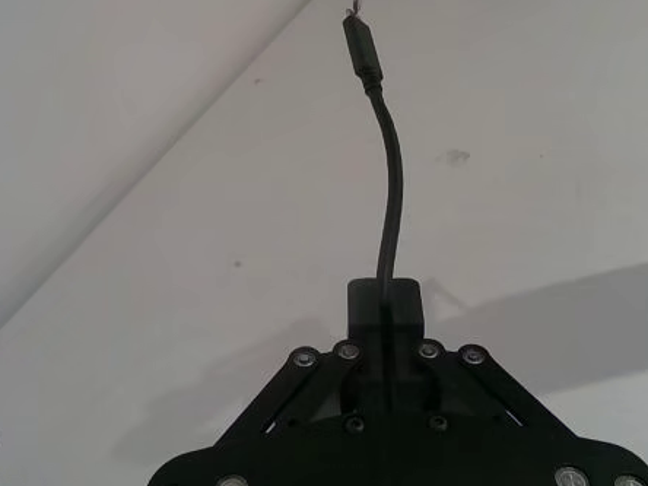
Is point (467, 453) farther from the camera than point (66, 107)? Reply YES or NO. -> NO
How far away from the viewer does point (472, 181) sit (metres)? -> about 0.440 meters
Please verify whether the lens is less than 0.2 meters from point (292, 251). Reply YES or NO. -> NO
